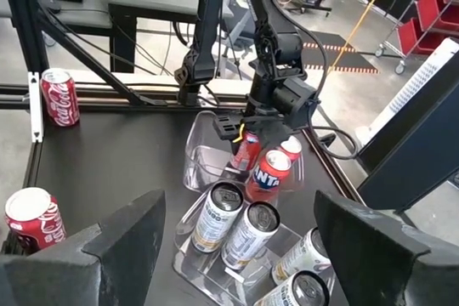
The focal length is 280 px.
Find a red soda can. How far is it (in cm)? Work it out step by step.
Position in the image: (271, 171)
Edges: (254, 169), (280, 184)
Size in pixels = √((280 − 254)² + (184 − 169)²) = 30 px
Physical size ≈ 6.2 cm
Depth = focal length × physical size ÷ size in pixels = 280 × 6.2 ÷ 30 = 57.9 cm
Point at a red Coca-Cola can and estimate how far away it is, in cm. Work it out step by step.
Position in the image: (58, 81)
Edges: (54, 68), (66, 126)
Size in pixels = √((66 − 54)² + (126 − 68)²) = 59 px
Physical size ≈ 13.0 cm
Depth = focal length × physical size ÷ size in pixels = 280 × 13.0 ÷ 59 = 61.7 cm
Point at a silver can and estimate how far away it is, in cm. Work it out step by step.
Position in the image: (222, 208)
Edges: (202, 210), (231, 225)
Size in pixels = √((231 − 202)² + (225 − 210)²) = 33 px
Physical size ≈ 5.2 cm
Depth = focal length × physical size ÷ size in pixels = 280 × 5.2 ÷ 33 = 44.1 cm
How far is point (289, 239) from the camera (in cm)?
59.7
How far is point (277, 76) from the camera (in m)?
0.481
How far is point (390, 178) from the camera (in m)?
1.546
